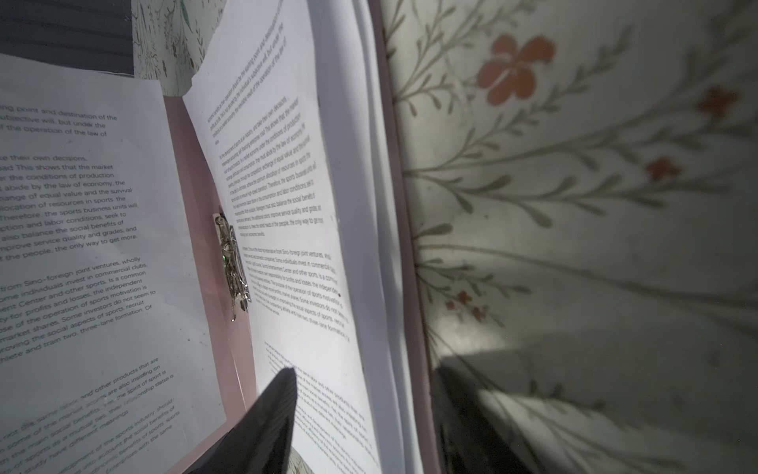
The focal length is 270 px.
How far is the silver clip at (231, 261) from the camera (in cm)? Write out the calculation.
Physical size ≈ 8.4 cm
Edges: (223, 212), (240, 308)
Size in pixels = √((240 - 223)² + (308 - 212)²) = 97 px
Distance = focal length · physical size / size in pixels = 270 · 8.4 / 97 = 23.4 cm
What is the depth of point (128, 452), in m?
0.189
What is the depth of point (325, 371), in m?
0.148
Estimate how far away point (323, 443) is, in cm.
17.7
